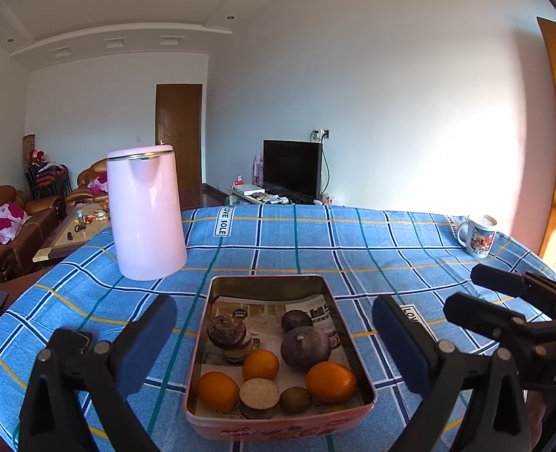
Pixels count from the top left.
Depth estimate for the point at (82,130), please. (Unit: m) A rough figure will do.
=> 2.7 m
How far away from the viewer does the pink kettle seen at (145,213) sit in m? A rough figure will do.
=> 0.3 m
How far away does the point at (258,144) sit from the point where this was shot in m? A rough figure will do.
=> 2.7 m
Give me the range from the camera to the point at (266,24). (Unit: m) A rough figure will do.
=> 2.1 m
What depth would a depth sensor at the camera report for the point at (222,132) in m? A rough figure will do.
=> 3.5 m
0.1 m: is the oranges seen at (331,382) farther than that from the camera? True or false?
=> true
How far does the point at (141,111) lie from the point of view of this shot in m? A rough figure will do.
=> 3.3 m
Verify: the pink tin seen at (280,422) has smaller depth from the camera than the point at (326,28). True or false?
=> true
